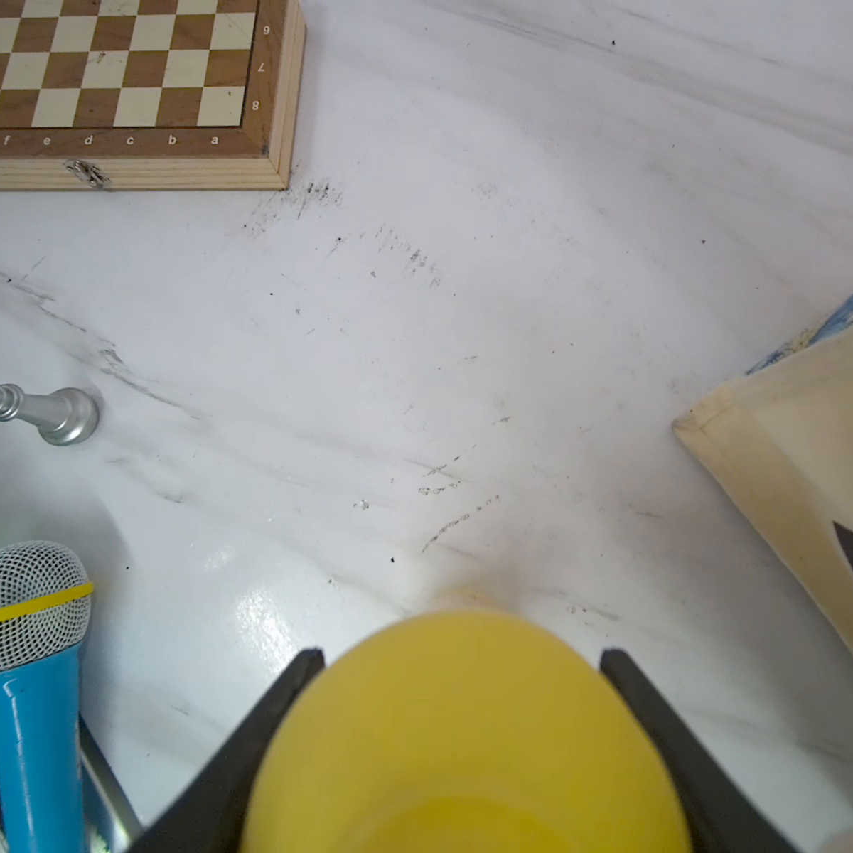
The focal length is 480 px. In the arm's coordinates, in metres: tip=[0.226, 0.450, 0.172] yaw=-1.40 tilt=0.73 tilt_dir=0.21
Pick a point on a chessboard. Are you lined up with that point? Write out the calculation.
Chessboard: pixel (87, 67)
Where the gripper would land if it went straight down: (472, 602)
Gap right in the image ~ -0.234 m
Gap up in the image ~ 0.288 m
Image right, in the arm's axes = (cos(yaw), sin(yaw)) = (cos(-1.40), sin(-1.40)) = (0.170, -0.985)
Image up, in the arm's axes = (-sin(yaw), cos(yaw)) = (0.985, 0.170)
Move = gap right * image right + gap up * image up = -0.234 * (0.170, -0.985) + 0.288 * (0.985, 0.170) = (0.244, 0.279) m
Goal = tip + move = (0.226, 0.450) + (0.244, 0.279) = (0.470, 0.729) m
Distance to move = sqrt(0.244**2 + 0.279**2) = 0.371 m
Lined up (within 0.02 m)? 0.371 >= 0.02, so no
